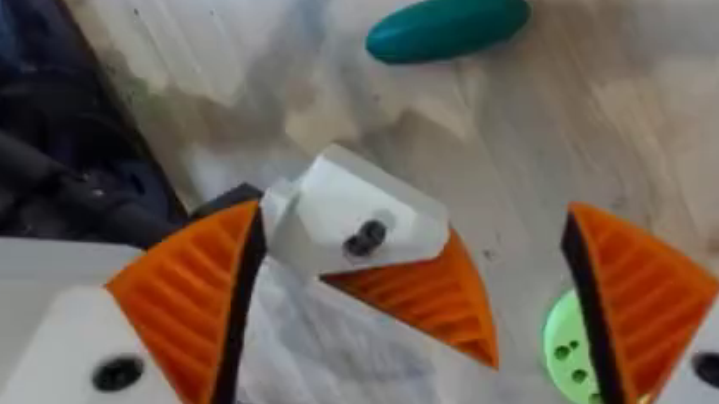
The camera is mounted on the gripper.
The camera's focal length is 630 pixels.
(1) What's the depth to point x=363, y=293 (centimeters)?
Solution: 23 cm.
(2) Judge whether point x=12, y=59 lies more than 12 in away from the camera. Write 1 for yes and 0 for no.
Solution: 1
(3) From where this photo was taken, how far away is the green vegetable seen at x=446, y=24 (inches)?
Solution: 13 in.
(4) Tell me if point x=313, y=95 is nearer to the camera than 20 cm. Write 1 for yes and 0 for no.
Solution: 0
